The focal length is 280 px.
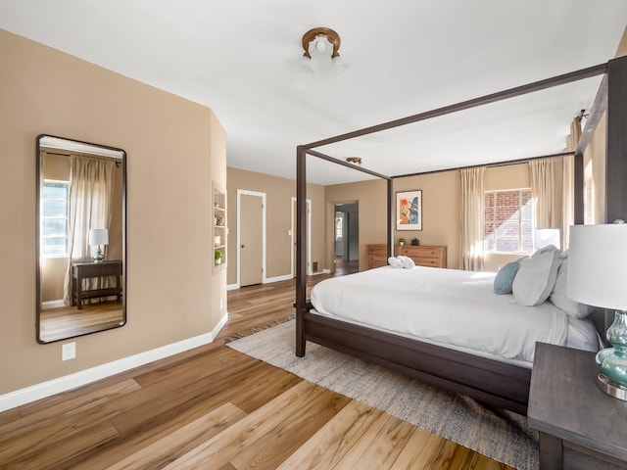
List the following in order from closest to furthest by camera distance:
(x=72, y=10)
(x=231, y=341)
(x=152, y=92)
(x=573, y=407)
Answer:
(x=573, y=407)
(x=72, y=10)
(x=152, y=92)
(x=231, y=341)

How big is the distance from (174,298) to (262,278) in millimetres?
3626

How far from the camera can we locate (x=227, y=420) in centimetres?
184

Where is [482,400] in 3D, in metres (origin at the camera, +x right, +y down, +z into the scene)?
(1.06, 1.04, 1.77)

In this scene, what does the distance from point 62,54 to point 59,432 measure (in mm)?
2631

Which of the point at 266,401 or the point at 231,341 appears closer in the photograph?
the point at 266,401

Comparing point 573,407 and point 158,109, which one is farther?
point 158,109

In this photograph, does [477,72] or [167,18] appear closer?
[167,18]

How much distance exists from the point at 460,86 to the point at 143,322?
11.9 feet

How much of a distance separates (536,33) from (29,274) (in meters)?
3.84

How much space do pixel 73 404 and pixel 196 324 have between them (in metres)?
1.11

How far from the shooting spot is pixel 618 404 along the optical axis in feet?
2.96

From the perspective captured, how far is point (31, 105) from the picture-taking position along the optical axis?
2.01m

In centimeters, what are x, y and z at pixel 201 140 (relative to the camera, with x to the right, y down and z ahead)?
(-120, -101, 302)

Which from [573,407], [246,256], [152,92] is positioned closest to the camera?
[573,407]

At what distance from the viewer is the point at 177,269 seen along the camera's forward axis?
2.84 metres

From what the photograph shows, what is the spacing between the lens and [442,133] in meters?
3.74

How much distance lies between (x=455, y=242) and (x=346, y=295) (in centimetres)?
439

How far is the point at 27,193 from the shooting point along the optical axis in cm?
199

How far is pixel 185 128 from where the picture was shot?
2.89 meters

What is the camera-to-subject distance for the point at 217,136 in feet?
10.8

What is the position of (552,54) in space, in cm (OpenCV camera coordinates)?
(176, -133, 208)

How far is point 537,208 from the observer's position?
4.99 metres
